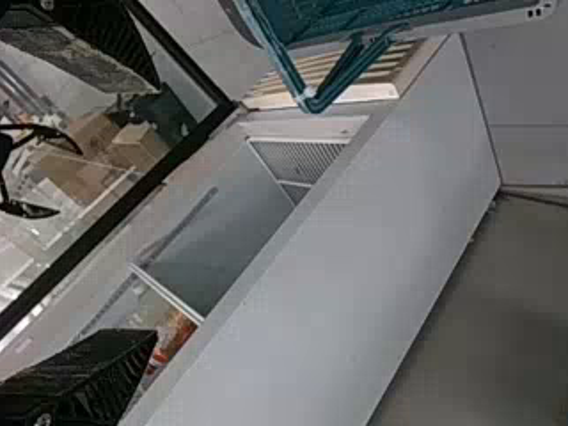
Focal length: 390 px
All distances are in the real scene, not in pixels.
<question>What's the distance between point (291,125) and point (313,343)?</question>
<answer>Best guess: 19.8 inches.</answer>
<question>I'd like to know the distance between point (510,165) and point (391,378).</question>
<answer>I get 24.1 inches.</answer>
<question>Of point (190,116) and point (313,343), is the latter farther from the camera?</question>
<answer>No</answer>
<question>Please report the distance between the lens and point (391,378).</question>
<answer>It's 32.7 inches away.</answer>
